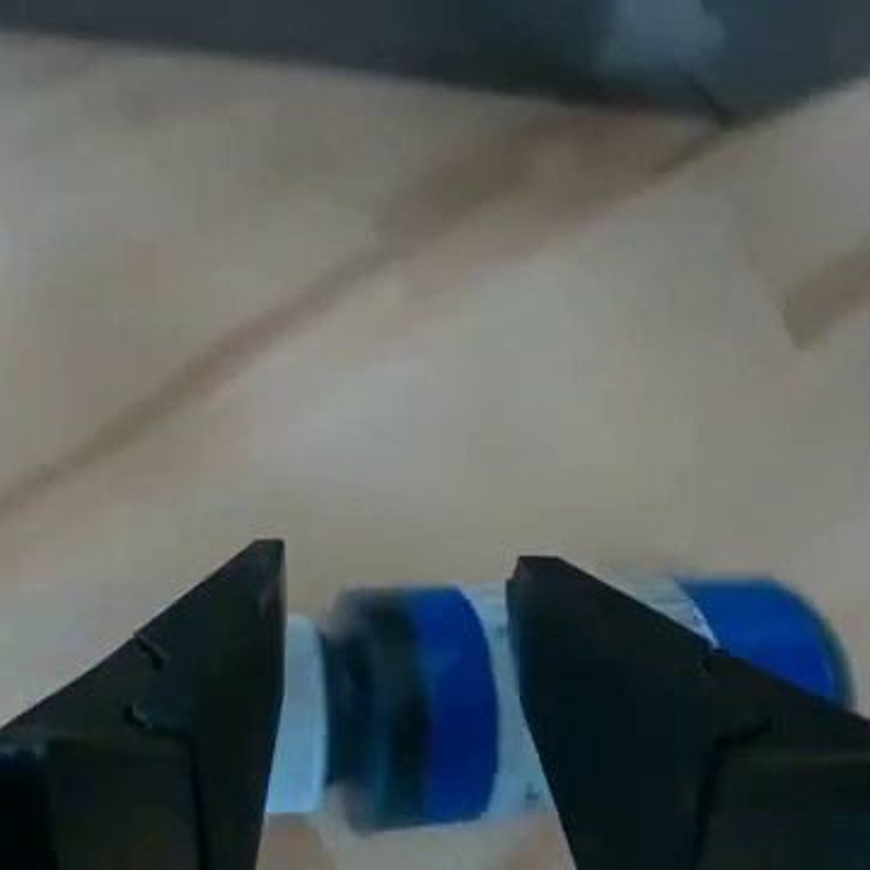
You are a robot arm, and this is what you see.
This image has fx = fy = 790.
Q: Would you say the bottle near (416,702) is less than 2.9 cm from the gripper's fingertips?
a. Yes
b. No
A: a.
